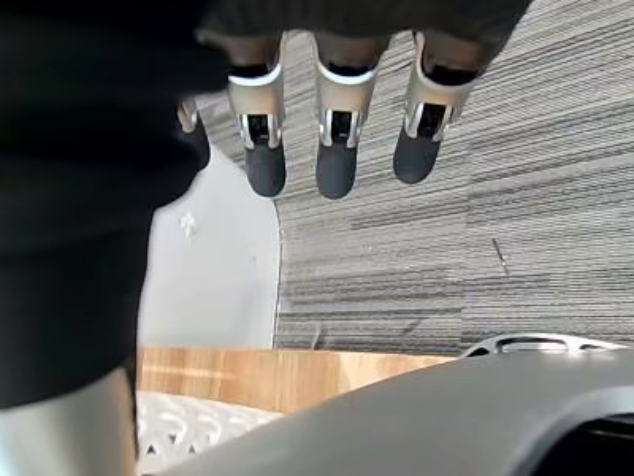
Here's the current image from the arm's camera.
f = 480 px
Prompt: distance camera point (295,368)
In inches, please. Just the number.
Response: 11.0

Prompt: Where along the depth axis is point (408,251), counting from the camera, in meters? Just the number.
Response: 0.876

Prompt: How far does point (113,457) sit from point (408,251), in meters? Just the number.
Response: 0.834

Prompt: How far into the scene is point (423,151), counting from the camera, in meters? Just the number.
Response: 0.161

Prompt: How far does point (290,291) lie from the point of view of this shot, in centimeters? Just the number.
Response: 103.6

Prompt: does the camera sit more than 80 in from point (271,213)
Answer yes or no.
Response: No

